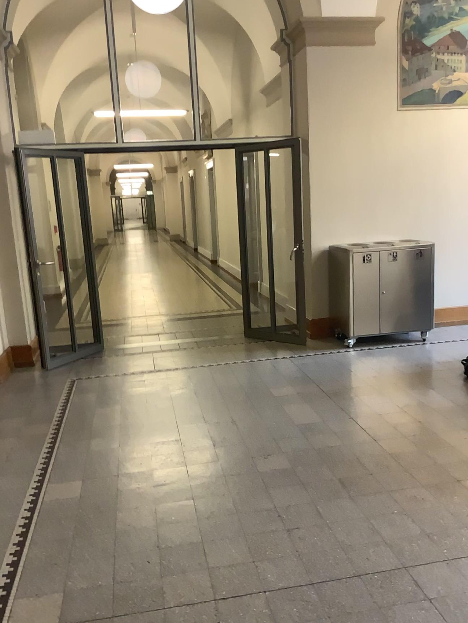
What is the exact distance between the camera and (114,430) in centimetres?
399

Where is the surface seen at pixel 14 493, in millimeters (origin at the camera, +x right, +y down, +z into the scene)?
(-1223, 1011, 3203)

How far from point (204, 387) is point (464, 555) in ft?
8.72

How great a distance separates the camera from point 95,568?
2497mm

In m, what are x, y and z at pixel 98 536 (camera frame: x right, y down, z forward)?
(-0.64, 1.07, 2.74)

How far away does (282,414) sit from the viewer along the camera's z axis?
414cm

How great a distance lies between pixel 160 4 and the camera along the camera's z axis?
4.21m

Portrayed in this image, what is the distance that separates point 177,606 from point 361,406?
2309 millimetres

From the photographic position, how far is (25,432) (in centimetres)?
404

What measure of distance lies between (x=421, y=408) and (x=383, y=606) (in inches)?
82.4

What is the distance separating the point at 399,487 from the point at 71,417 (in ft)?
7.99

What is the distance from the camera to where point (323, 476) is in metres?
3.20

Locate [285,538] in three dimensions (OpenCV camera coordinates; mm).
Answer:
(236, 1040, 2637)

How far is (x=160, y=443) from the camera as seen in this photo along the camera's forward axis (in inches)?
147

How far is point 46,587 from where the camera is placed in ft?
7.86

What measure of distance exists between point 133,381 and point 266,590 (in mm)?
2895

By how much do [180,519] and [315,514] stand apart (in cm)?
67

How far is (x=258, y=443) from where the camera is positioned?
368cm
